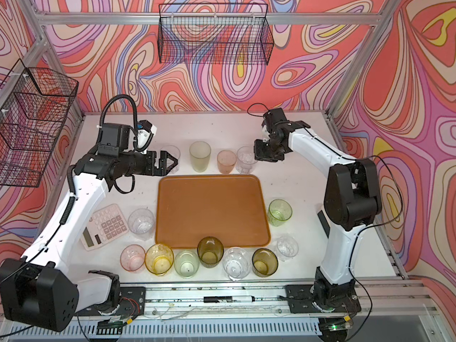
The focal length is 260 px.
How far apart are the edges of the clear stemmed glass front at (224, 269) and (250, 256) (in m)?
0.103
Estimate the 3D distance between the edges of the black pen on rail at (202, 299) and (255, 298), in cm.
14.9
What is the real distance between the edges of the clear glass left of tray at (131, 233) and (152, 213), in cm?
9.7
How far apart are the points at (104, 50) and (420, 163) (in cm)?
112.8
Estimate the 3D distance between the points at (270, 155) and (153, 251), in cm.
47.0
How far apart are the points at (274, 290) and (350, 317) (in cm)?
20.3
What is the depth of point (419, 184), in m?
0.775
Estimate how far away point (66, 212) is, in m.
0.461
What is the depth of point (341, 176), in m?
0.524
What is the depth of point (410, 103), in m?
0.806
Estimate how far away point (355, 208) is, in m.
0.541
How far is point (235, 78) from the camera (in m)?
1.139
